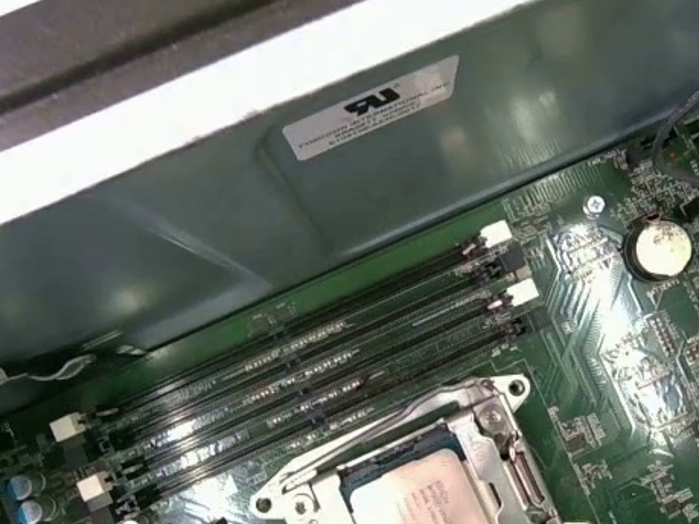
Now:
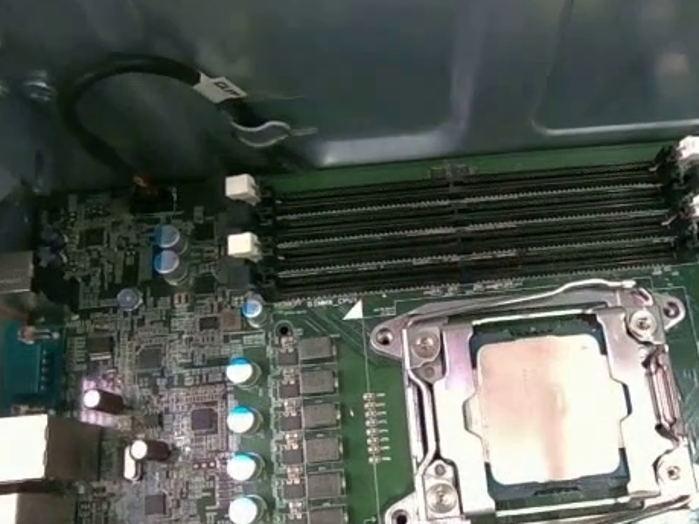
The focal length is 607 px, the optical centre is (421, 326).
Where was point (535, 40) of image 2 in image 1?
[292, 237]
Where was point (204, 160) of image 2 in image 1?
[22, 394]
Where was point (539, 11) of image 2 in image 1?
[281, 229]
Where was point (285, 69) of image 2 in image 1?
[54, 341]
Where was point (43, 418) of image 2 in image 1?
out of view
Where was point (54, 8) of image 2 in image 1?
out of view
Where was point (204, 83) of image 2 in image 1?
out of view
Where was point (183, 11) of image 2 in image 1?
out of view
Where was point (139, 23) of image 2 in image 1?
out of view
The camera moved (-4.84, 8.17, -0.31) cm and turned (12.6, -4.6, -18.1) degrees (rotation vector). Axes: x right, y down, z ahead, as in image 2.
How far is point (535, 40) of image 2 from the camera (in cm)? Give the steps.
In image 1: (292, 237)
Lens distortion: small
Without the rotation = (292, 237) rotated by (-12.6, 4.6, 18.1) degrees = (355, 342)
Parallax in y = 342 − 40 = 302 px
Pixels from centre = 342 − 326 = 16 px
Depth = (focal length × move down − pixels from centre × move ahead) ÷ parallax = (607 × 8.17 − 16 × (-0.31)) ÷ 302 = (4959.19 − (-4.96)) ÷ 302 = 4964.15 ÷ 302 = 16.4 cm
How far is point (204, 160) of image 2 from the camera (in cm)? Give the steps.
In image 1: (22, 394)
Lens distortion: small
Without the rotation = (22, 394) rotated by (-12.6, 4.6, 18.1) degrees = (57, 405)
Parallax in y = 405 − 160 = 245 px
Pixels from centre = 405 − 326 = 79 px
Depth = (focal length × move down − pixels from centre × move ahead) ÷ parallax = (607 × 8.17 − 79 × (-0.31)) ÷ 245 = (4959.19 − (-24.49)) ÷ 245 = 4983.68 ÷ 245 = 20.3 cm
